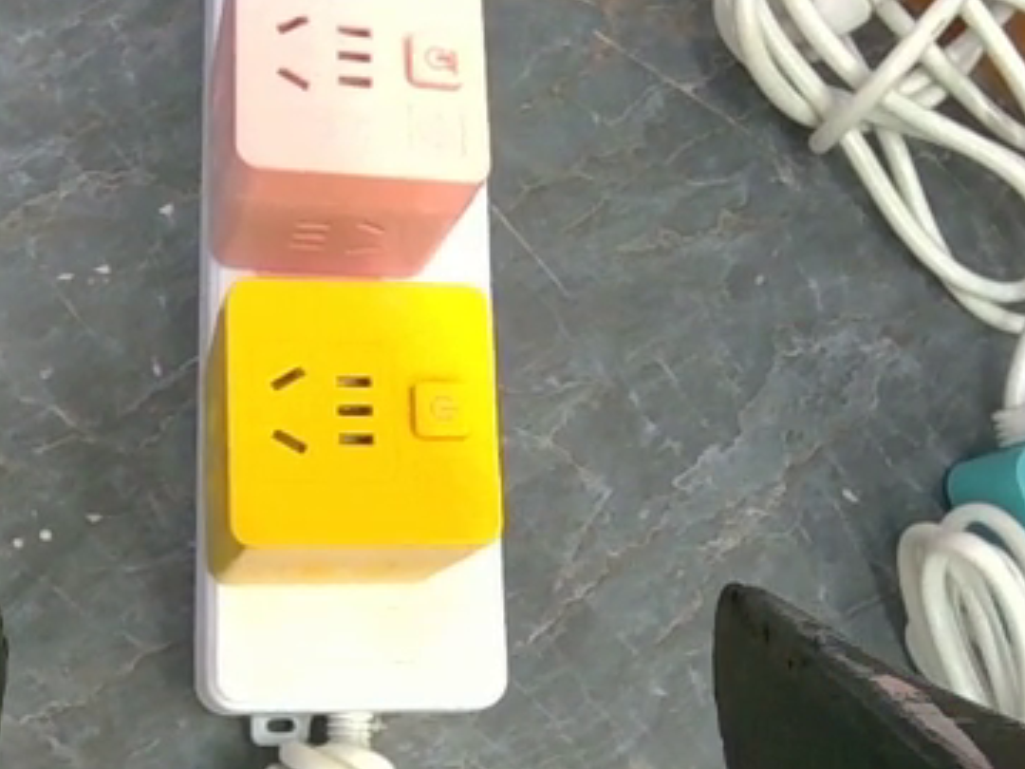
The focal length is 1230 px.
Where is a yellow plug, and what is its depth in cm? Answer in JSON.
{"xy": [354, 422], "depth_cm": 26.1}
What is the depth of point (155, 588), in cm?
33.2
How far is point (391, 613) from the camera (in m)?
0.315
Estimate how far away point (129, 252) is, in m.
0.351
